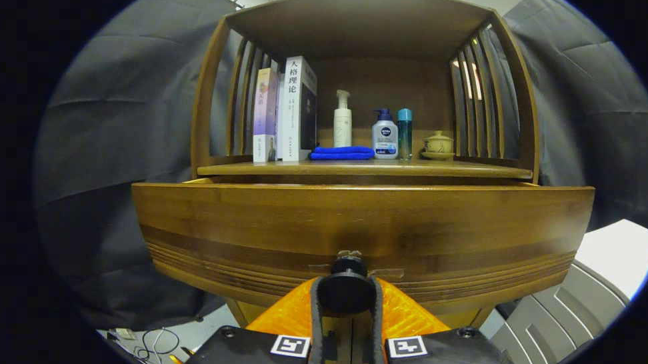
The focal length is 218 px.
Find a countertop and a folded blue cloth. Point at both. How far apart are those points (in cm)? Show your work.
Countertop: at (453, 170), depth ≈ 26.7 cm
Folded blue cloth: at (341, 155), depth ≈ 45.8 cm
Difference across the image ≈ 16.8 cm
Depth difference = 45.8 − 26.7 = 19.1 cm
Total distance = √(difference across the image² + depth difference²) = √(16.8² + 19.1²) = 25.4 cm
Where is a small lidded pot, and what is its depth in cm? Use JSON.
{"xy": [437, 143], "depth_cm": 50.9}
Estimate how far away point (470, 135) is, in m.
0.478
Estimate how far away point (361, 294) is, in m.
0.122
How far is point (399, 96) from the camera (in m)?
0.579
